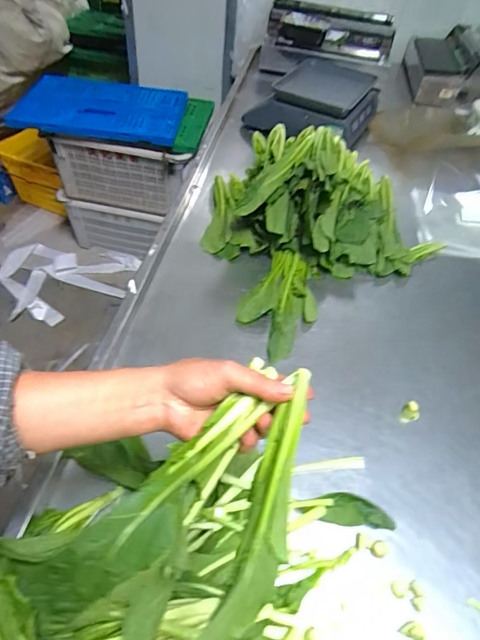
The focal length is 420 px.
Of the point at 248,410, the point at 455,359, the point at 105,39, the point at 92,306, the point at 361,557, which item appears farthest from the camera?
the point at 105,39

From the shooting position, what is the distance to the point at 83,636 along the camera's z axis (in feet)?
1.25

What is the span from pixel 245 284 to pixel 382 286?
282 mm

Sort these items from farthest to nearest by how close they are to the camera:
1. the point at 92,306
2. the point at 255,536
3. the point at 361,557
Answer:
the point at 92,306, the point at 361,557, the point at 255,536

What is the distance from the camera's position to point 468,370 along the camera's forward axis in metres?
0.73

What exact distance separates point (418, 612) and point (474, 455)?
24.1 cm

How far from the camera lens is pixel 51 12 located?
1956mm

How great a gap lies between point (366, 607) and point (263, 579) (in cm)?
33.3

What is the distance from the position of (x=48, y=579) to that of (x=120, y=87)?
6.193ft

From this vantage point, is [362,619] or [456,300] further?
[456,300]

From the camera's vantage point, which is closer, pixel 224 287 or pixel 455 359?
pixel 455 359

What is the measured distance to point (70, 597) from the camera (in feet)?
0.83

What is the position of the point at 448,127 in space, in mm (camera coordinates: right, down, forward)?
(619, -572, 1244)

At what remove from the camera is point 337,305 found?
2.729 feet

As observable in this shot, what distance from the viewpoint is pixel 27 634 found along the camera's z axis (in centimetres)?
35.9

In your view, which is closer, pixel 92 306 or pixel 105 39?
pixel 92 306

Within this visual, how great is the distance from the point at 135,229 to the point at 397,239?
4.182ft

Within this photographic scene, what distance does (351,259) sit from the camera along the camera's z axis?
34.55 inches

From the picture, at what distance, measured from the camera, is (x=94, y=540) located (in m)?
0.26

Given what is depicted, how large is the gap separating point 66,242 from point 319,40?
1434 millimetres

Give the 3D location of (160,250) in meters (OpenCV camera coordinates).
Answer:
(-0.159, -0.140, 0.843)

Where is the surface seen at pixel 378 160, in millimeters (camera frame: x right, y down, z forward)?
(419, -484, 1267)

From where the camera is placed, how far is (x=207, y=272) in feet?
2.83
